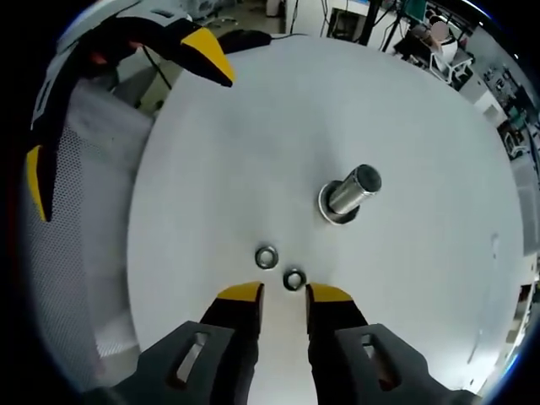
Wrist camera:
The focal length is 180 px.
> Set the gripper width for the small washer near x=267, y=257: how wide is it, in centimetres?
1.9 centimetres
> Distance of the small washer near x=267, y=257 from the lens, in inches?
5.6 inches
